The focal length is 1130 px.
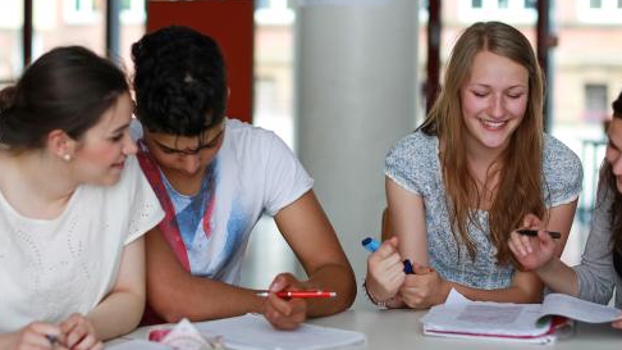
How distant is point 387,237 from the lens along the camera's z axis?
2.96 m

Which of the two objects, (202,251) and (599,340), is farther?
(202,251)

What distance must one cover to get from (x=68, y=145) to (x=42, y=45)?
35.4 feet

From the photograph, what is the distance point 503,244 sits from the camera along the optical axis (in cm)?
280

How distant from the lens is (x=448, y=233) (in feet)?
9.44

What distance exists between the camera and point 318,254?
105 inches

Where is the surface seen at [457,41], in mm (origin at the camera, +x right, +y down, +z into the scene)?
(373, -338, 2882)

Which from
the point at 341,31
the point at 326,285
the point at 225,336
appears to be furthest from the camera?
the point at 341,31

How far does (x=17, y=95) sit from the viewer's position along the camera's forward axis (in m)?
2.18

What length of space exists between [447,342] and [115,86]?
794 millimetres

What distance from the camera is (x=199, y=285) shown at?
7.76 ft

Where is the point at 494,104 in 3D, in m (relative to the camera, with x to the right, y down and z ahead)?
(0.44, -0.17, 2.74)

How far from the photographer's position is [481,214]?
284 centimetres

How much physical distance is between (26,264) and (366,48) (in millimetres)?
3349

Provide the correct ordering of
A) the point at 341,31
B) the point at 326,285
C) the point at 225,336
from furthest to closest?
1. the point at 341,31
2. the point at 326,285
3. the point at 225,336

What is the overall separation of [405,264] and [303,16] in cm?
316

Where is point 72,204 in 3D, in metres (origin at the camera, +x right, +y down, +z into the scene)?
(-0.47, 0.06, 2.22)

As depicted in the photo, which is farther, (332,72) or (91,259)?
(332,72)

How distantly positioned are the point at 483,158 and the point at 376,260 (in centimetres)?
65

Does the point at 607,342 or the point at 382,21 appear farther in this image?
the point at 382,21

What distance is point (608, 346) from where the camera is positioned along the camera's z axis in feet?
6.84

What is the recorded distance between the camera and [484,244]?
9.36ft

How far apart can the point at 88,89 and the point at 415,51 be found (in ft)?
11.6
